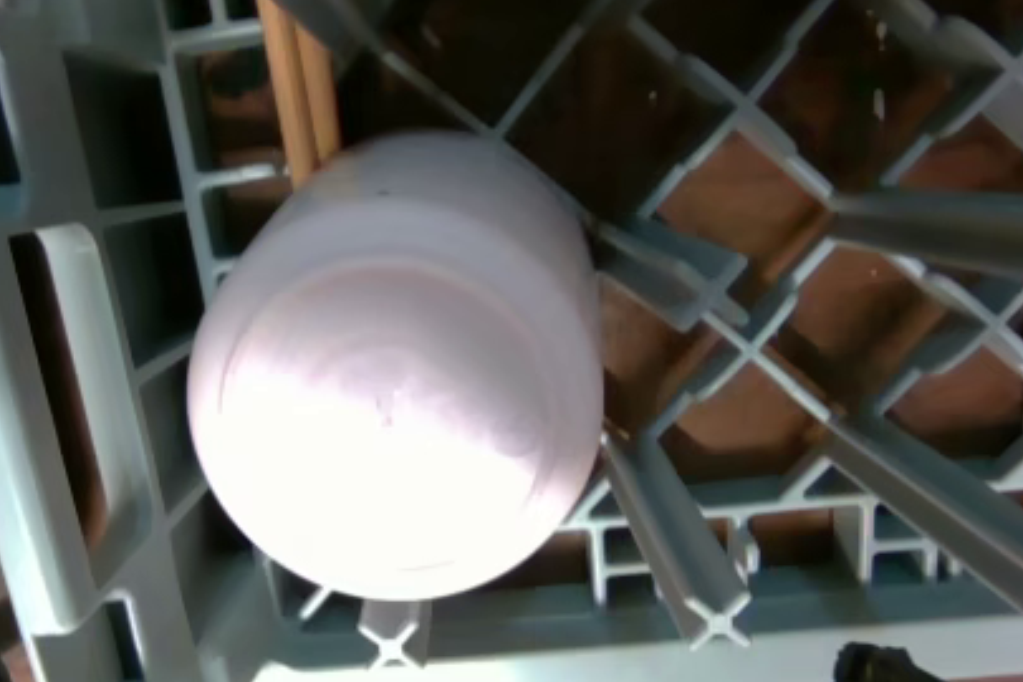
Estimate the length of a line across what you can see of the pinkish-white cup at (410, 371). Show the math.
Actual span: about 5.8 cm
Edges: (266, 227), (561, 522)
Span in the image = sqrt((561 - 266)^2 + (522 - 227)^2) = 417 px
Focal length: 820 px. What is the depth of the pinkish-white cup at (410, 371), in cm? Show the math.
Depth = focal length * actual span / span in the image = 820 * 5.8 / 417 = 11.4 cm
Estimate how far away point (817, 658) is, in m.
0.20
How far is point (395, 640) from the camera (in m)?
0.14
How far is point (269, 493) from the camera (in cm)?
11.3
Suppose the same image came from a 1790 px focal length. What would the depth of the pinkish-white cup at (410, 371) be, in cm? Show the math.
Depth = focal length * actual span / span in the image = 1790 * 5.8 / 417 = 24.9 cm
